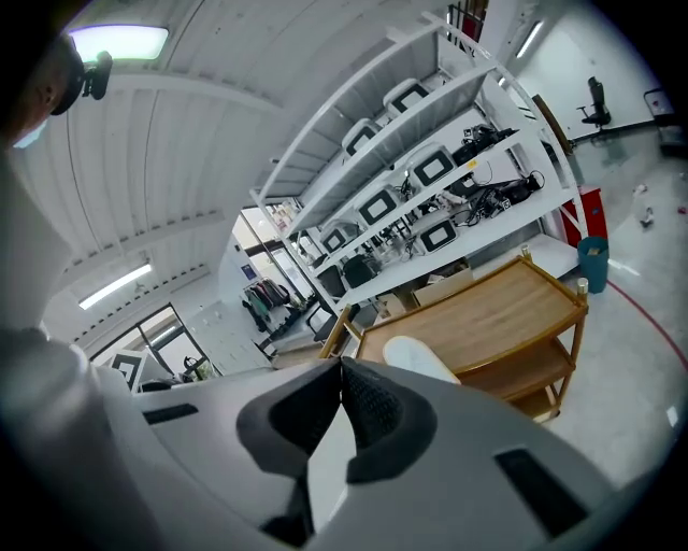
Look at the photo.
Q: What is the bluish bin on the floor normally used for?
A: Holding trash.
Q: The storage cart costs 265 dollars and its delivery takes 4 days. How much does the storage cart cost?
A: 265 dollars.
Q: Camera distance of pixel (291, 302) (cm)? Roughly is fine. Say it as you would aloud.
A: Four hundred eighty-nine centimetres
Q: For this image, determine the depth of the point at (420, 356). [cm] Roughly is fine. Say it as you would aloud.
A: Thirty-four centimetres
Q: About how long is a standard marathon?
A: About 42.2 kilometres.
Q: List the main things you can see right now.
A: I can see a wooden cart, white shelves with equipment, a bluish bin, hanging clothes, a dark chair and ceiling lights.
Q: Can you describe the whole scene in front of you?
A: I'm in a bright indoor workspace with a white ribbed ceiling and a shiny pale floor, and my view is tilted and fisheye. A wooden cart stands in front of my dark gripper fingers, with a tall white shelving unit holding equipment behind it. Clothes hang further back on the left, and a dark chair is far off on the right.
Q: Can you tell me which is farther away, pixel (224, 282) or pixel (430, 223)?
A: Pixel (224, 282)
